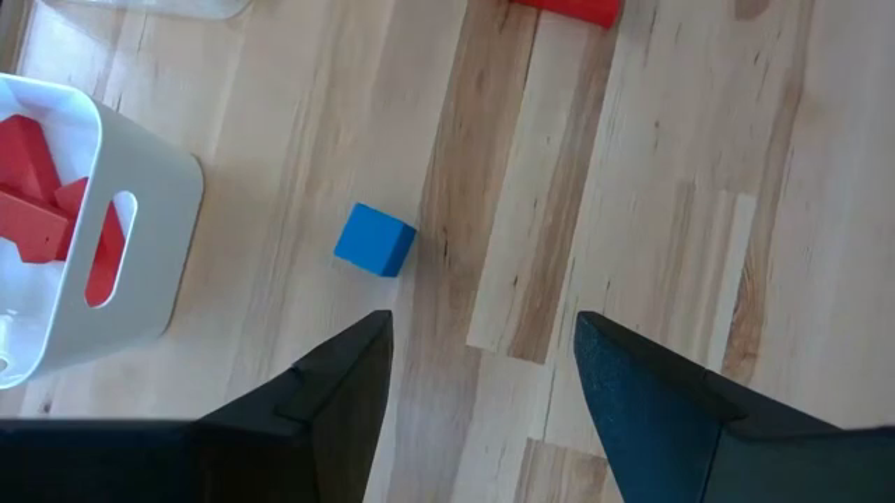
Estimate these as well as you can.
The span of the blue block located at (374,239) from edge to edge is 3.6 cm.
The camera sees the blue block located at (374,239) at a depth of 23.4 cm.
